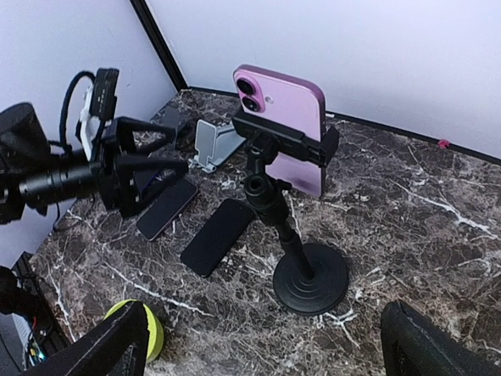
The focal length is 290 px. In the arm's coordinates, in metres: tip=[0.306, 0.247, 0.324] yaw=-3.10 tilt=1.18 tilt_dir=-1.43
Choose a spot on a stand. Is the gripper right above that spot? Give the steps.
Stand: at (311, 272)
Going straight down, the gripper lands at: (321, 364)
Gap right in the picture ≈ -0.003 m
Gap up in the picture ≈ 0.125 m
Picture right, in the arm's axes = (cos(yaw), sin(yaw)) = (cos(-3.10), sin(-3.10)) = (-0.999, -0.042)
Picture up, in the arm's axes = (-sin(yaw), cos(yaw)) = (0.042, -0.999)
Move = gap right × picture right + gap up × picture up = -0.003 × (-0.999, -0.042) + 0.125 × (0.042, -0.999) = (0.008, -0.125) m
New position = tip + move = (0.306, 0.247) + (0.008, -0.125) = (0.314, 0.122) m
Distance to move = √(0.008² + (-0.125)²) = 0.125 m
Lined up (within 0.02 m)? 0.125 ≥ 0.02, so no
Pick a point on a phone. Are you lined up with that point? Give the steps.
Phone: at (212, 244)
Going straight down, the gripper lands at: (321, 364)
Gap right in the picture ≈ -0.171 m
Gap up in the picture ≈ 0.206 m
Picture right, in the arm's axes = (cos(yaw), sin(yaw)) = (cos(-3.10), sin(-3.10)) = (-0.999, -0.042)
Picture up, in the arm's axes = (-sin(yaw), cos(yaw)) = (0.042, -0.999)
Move = gap right × picture right + gap up × picture up = -0.171 × (-0.999, -0.042) + 0.206 × (0.042, -0.999) = (0.179, -0.199) m
New position = tip + move = (0.306, 0.247) + (0.179, -0.199) = (0.485, 0.048) m
Distance to move = √(0.179² + (-0.199)²) = 0.268 m
Lined up (within 0.02 m)? 0.268 ≥ 0.02, so no
